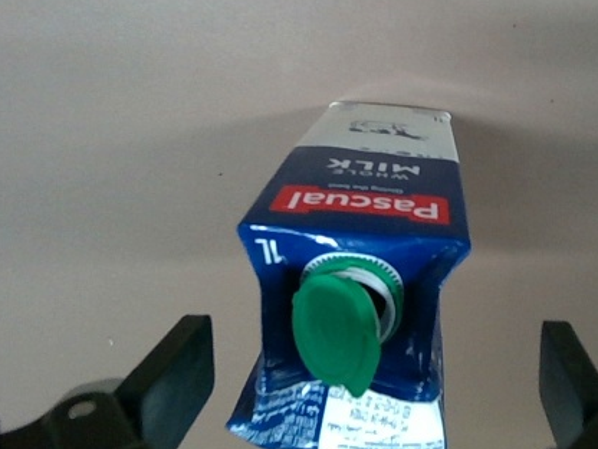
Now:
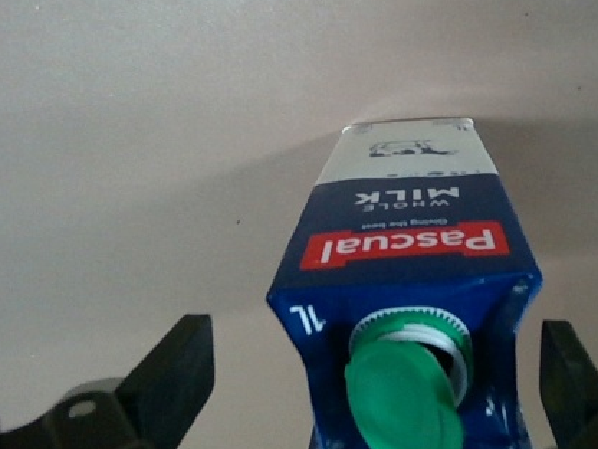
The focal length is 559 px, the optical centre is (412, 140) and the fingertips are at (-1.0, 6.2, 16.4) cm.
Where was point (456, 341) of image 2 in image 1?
[391, 288]
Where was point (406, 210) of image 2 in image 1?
[369, 178]
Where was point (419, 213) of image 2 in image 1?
[380, 182]
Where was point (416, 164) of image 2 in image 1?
[388, 143]
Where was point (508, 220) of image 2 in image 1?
[455, 199]
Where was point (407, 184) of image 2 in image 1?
[376, 158]
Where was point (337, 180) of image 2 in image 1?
[315, 145]
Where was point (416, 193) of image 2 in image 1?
[382, 166]
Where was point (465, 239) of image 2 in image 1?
[414, 208]
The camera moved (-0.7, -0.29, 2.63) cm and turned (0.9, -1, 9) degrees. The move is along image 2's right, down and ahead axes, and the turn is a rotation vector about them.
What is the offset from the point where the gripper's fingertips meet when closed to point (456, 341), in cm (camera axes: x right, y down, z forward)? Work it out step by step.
In image 1: (391, 288)
Lens distortion: small
Corrected for the turn = (391, 288) rotated by (-0.9, 1, -9) degrees = (425, 298)
Shift in y = 298 - 341 = -43 px
Pixels from centre = 298 - 140 = 158 px
Depth = (focal length * move down - pixels from centre * move ahead) / shift = (559 * (-0.29) - 158 * 2.63) / (-43) = (-162.11 - 415.54) / (-43) = -577.65 / (-43) = 13.4 cm
Right of the camera = (x - centre x) * depth / focal length = (456 - 412) * 13.4 / 559 = 1.1 cm
Down from the camera = (y - centre y) * depth / focal length = (341 - 140) * 13.4 / 559 = 4.8 cm
From the fingertips = (right, down, depth) - fingertips = (1.1, 4.8, 13.4) - (-1.0, 6.2, 16.4) = (2.1, -1.4, -3.0) cm
Would the fingertips close on that exact spot? maybe
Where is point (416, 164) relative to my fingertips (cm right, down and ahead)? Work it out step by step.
In image 1: (388, 143)
Lens distortion: small, but the shift is too small to rely on once the turn is undone
Estimated depth: about 23.1 cm
Right of the camera = (x - centre x) * depth / focal length = (416 - 412) * 23.1 / 559 = 0.2 cm
Down from the camera = (y - centre y) * depth / focal length = (164 - 140) * 23.1 / 559 = 1.0 cm
From the fingertips = (right, down, depth) - fingertips = (0.2, 1.0, 23.1) - (-1.0, 6.2, 16.4) = (1.2, -5.2, 6.7) cm
Would the fingertips close on that exact spot? no
